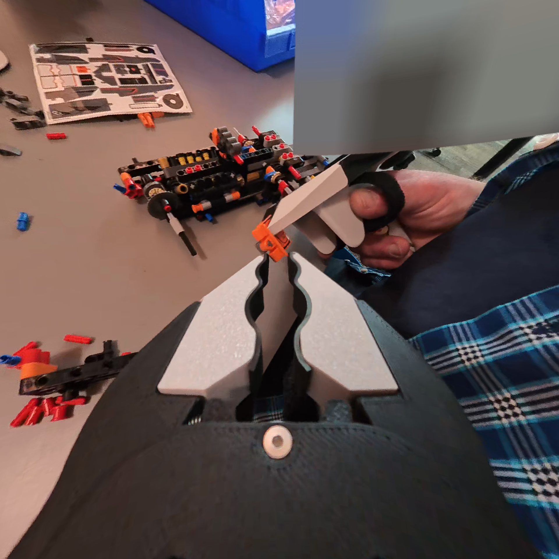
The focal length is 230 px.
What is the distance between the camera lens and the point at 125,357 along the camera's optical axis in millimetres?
145

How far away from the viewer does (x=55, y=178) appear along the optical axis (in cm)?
21.8

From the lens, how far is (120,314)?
0.177 metres

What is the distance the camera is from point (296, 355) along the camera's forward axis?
2.87 inches

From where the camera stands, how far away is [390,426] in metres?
0.055

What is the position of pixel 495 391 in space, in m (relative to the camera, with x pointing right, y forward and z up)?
(0.087, 0.094, -0.045)

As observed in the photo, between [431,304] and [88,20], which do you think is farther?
[88,20]

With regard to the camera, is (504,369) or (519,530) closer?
(519,530)

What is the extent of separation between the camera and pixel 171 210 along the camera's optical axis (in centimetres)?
21.8

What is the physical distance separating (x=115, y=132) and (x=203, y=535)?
0.345 meters

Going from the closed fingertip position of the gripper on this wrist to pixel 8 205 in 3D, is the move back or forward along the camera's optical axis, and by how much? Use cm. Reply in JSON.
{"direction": "forward", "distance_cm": 4.5}

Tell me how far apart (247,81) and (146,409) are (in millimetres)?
455

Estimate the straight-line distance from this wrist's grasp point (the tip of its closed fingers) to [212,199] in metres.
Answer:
0.111

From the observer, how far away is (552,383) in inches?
3.26

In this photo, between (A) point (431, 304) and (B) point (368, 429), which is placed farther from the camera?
(A) point (431, 304)

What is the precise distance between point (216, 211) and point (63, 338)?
0.156m

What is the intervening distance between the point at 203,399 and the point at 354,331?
0.051 metres

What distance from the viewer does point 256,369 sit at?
7.1cm

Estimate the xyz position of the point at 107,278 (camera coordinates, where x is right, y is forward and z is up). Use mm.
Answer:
(-137, 187, 1)

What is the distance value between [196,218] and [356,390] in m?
0.209

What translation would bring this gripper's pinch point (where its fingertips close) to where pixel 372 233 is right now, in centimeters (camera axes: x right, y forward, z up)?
(8.3, 5.9, 2.6)

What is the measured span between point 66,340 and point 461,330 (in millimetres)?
247

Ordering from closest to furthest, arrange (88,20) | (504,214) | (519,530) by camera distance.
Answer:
(519,530), (504,214), (88,20)

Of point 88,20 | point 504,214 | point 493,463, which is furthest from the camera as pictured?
point 88,20

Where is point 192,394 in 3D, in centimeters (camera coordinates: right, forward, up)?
(-2.3, 6.2, -3.1)

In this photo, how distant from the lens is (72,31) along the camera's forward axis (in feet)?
1.071

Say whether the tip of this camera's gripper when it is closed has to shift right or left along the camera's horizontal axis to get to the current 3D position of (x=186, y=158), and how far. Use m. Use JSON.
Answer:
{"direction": "left", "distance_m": 0.087}
